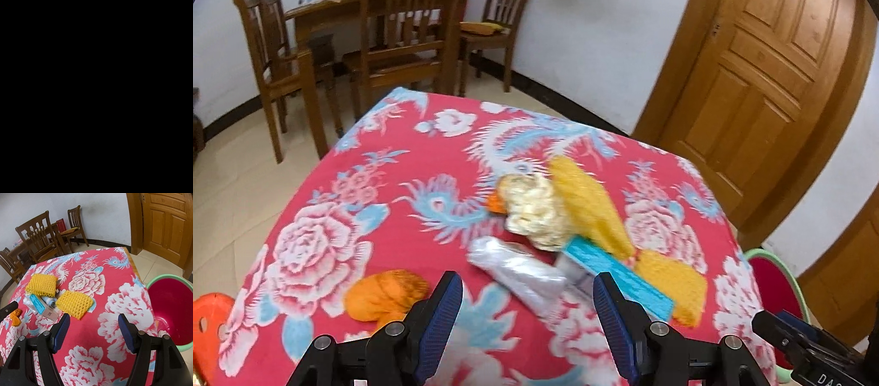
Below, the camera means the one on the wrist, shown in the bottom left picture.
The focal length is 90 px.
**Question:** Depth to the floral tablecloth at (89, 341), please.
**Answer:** about 16 centimetres

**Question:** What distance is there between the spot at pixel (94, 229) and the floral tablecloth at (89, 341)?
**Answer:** about 178 centimetres

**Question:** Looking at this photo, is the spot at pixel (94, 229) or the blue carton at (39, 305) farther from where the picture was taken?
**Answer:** the spot at pixel (94, 229)

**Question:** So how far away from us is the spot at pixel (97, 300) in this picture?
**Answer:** about 22 centimetres

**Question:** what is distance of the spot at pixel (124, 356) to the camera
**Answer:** about 13 centimetres

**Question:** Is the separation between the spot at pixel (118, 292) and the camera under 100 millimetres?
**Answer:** no

